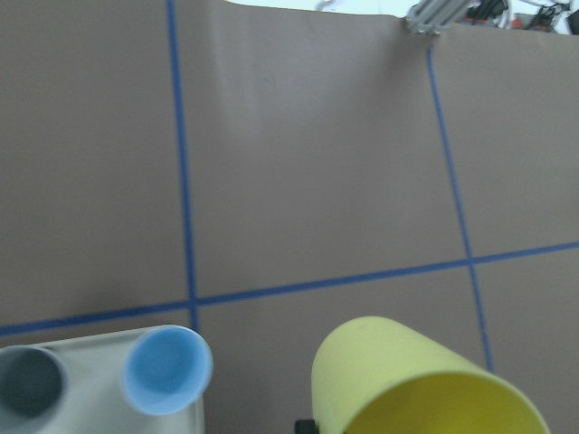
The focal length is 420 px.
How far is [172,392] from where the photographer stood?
408 mm

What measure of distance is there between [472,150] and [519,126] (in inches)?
4.73

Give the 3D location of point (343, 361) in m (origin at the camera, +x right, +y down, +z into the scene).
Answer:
(0.026, 0.068, 0.201)

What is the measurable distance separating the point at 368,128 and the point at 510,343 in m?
0.373

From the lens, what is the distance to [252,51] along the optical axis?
0.574 meters

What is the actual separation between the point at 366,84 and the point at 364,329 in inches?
19.15

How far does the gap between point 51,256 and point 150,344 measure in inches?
5.52

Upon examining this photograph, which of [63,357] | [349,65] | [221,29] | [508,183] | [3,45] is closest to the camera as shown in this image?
[63,357]

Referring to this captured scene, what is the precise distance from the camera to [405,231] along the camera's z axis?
59.1 cm

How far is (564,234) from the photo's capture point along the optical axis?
0.691 m

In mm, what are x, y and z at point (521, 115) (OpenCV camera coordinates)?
(395, -178, 716)

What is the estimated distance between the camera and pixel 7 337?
1.360 feet

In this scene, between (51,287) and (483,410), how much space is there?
41.3 centimetres

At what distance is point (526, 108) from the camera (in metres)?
0.724

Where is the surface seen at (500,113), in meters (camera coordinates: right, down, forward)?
(0.352, -0.177, 0.701)

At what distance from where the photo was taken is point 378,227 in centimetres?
57.9

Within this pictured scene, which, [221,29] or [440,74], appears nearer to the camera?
[221,29]

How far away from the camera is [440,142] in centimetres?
64.6

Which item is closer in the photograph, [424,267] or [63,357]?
[63,357]

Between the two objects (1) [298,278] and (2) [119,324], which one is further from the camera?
(1) [298,278]

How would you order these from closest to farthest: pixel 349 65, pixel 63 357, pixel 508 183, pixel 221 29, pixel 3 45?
1. pixel 63 357
2. pixel 3 45
3. pixel 221 29
4. pixel 349 65
5. pixel 508 183

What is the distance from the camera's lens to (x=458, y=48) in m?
0.700

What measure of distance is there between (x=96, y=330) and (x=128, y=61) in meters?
0.319
